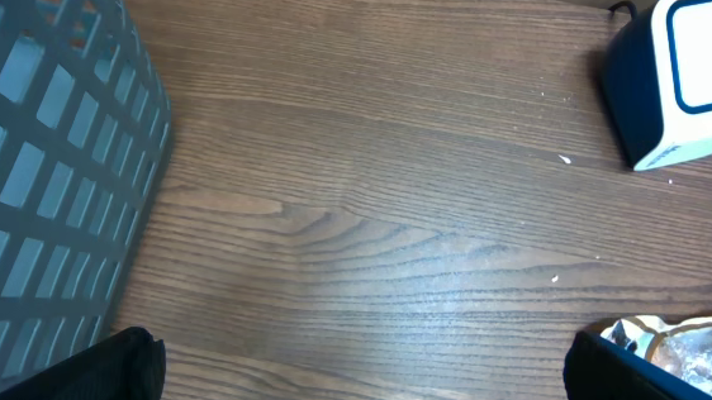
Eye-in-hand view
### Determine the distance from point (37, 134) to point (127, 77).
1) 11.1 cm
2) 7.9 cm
2

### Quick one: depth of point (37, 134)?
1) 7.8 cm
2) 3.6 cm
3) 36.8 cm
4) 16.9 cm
4

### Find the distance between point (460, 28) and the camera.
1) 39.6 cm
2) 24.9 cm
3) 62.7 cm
1

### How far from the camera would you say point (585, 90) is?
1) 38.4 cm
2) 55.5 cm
1

